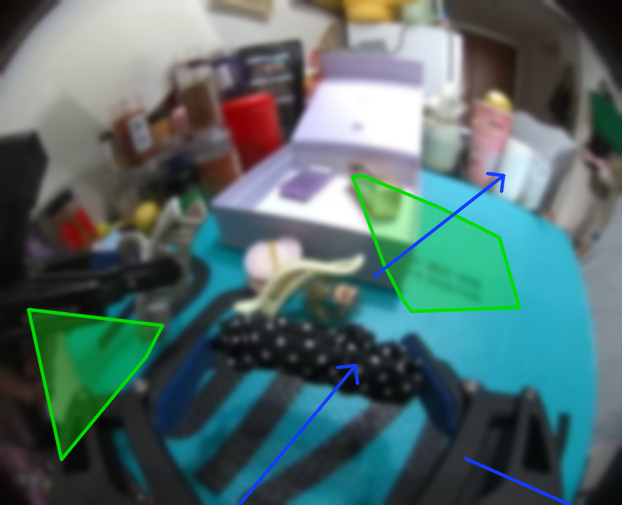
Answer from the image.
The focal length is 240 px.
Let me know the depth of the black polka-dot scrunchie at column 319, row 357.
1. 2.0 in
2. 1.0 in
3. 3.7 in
3

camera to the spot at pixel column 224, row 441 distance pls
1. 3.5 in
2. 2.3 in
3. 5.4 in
3

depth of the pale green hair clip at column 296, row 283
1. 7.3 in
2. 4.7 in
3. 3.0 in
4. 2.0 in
1

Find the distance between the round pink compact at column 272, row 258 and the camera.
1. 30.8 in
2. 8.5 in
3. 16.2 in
2

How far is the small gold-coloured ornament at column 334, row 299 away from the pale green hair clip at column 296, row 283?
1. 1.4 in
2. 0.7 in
1

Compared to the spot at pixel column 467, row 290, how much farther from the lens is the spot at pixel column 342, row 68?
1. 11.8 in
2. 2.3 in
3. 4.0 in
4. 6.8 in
4

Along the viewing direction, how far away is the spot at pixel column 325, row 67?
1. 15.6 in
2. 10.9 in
1

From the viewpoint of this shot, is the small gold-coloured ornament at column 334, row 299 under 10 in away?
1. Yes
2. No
1

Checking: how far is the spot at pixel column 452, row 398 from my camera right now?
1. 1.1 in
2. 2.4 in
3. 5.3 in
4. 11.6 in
2

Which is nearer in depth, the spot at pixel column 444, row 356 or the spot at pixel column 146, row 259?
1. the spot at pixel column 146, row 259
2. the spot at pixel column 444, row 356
1

